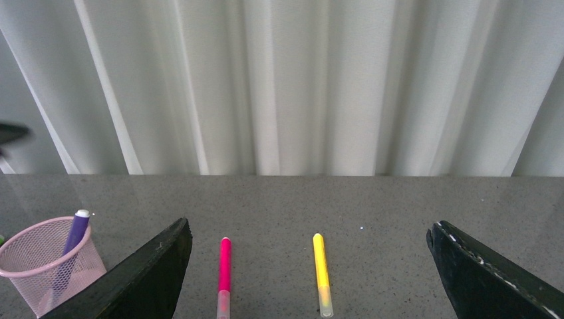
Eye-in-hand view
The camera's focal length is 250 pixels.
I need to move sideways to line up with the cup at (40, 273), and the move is 24.6cm left.
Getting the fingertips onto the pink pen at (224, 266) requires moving 9.2cm left, 23.7cm down and 16.3cm forward.
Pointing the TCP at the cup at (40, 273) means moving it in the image down.
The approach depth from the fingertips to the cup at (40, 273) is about 7.9cm.
